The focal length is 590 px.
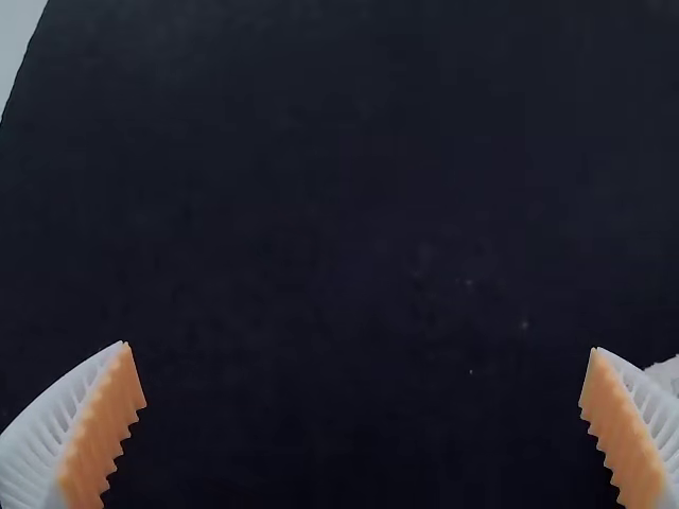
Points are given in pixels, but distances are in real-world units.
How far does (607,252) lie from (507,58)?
0.569ft

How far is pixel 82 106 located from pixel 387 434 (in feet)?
0.96

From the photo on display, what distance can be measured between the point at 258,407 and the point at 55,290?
0.410 feet

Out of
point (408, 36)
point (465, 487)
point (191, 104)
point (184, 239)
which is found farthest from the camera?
point (408, 36)

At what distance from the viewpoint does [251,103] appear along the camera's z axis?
0.34 m

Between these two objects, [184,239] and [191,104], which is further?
[191,104]

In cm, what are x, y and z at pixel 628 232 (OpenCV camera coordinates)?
(14.5, -1.8, 29.3)

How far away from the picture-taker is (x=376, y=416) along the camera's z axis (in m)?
0.23

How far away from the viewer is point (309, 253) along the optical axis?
0.907 feet

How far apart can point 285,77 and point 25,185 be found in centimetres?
18.3

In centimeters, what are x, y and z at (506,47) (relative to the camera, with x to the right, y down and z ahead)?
(10.3, -16.0, 39.3)

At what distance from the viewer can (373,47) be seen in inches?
15.08

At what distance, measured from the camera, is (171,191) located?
29.8 centimetres

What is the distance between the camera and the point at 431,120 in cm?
33.7

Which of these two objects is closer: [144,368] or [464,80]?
[144,368]

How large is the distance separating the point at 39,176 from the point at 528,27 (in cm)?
37.4

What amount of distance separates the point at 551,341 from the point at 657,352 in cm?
5.8

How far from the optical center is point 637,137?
0.34m

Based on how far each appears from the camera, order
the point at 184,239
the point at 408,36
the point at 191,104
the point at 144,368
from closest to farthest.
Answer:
the point at 144,368 < the point at 184,239 < the point at 191,104 < the point at 408,36

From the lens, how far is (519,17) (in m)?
0.42

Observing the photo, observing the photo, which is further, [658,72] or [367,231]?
[658,72]

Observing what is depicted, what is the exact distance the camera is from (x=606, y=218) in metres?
0.30

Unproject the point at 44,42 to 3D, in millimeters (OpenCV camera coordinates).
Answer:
(-284, -196, 403)
